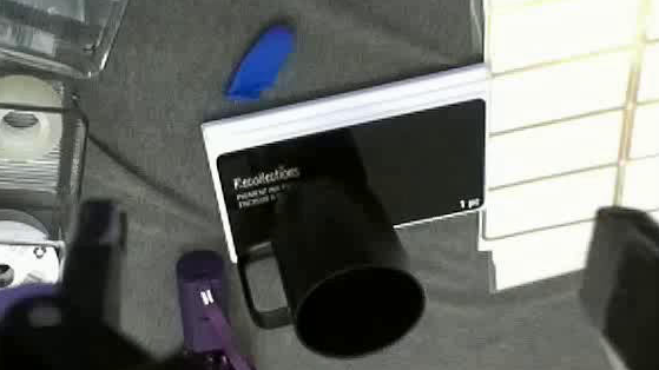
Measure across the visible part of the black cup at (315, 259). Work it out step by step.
Real size ~ 11.7 cm
Endpoints: (284, 194), (362, 355)
Size in pixels = sqrt((362 - 284)**2 + (355 - 194)**2) = 179 px
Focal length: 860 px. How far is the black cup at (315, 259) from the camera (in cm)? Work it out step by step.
Distance = focal length * real size / size in pixels = 860 * 11.7 / 179 = 56.2 cm
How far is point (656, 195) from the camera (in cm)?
66.9
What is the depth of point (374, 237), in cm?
53.3
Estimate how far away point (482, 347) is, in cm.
75.1
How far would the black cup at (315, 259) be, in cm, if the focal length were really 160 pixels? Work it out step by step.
Distance = focal length * real size / size in pixels = 160 * 11.7 / 179 = 10.5 cm
